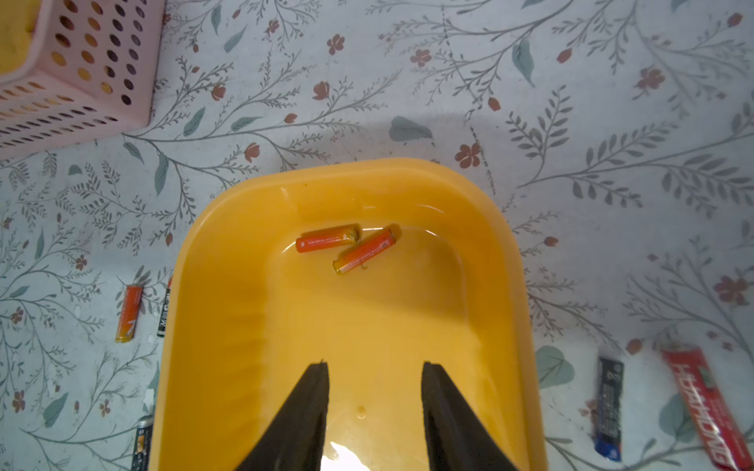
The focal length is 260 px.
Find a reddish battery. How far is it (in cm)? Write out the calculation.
Position in the image: (381, 241)
Endpoints: (335, 269), (392, 234)
Apparent span = sqrt((392 - 335)^2 + (269 - 234)^2) = 67 px
True span: about 4.4 cm
Distance from the camera = focal length * true span / apparent span = 260 * 4.4 / 67 = 17.1 cm
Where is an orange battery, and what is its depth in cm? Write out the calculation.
Position in the image: (344, 234)
Endpoints: (295, 243), (358, 232)
Apparent span = sqrt((358 - 295)^2 + (243 - 232)^2) = 64 px
True span: about 4.5 cm
Distance from the camera = focal length * true span / apparent span = 260 * 4.5 / 64 = 18.3 cm
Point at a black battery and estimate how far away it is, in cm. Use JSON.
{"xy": [142, 444], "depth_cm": 19.9}
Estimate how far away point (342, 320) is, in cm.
17.5
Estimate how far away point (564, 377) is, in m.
0.141
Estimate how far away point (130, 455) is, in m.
0.204
